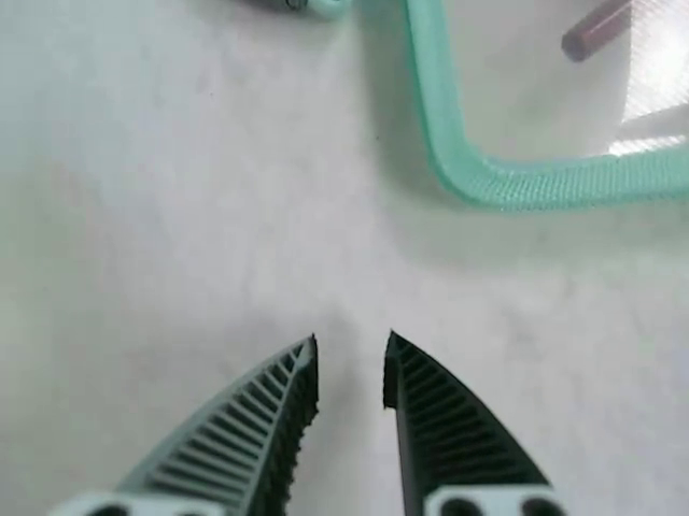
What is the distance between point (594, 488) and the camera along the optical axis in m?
0.17

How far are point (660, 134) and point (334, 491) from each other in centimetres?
17.2

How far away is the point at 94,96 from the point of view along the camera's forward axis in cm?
19.7

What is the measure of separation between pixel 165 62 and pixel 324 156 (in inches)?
3.00

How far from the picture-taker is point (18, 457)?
0.596ft

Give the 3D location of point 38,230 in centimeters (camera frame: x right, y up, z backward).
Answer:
(-12.1, 1.4, -19.4)

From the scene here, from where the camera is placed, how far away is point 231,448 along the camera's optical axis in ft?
0.30

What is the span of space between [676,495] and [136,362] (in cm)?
19.7

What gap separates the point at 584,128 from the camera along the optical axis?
0.579 ft

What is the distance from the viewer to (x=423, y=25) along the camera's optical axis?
0.567 ft

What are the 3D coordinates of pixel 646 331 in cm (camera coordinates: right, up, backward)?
(10.6, -2.3, -17.0)

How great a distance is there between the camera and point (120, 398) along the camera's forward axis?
0.18 meters

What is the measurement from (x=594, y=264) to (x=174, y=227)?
0.16m

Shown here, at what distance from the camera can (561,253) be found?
0.18 metres

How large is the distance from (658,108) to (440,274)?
0.10 m

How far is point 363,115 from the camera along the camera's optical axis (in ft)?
0.61

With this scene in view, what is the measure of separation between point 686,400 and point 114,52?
9.90 inches

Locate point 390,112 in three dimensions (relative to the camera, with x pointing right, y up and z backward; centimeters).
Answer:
(1.8, 5.8, -18.6)
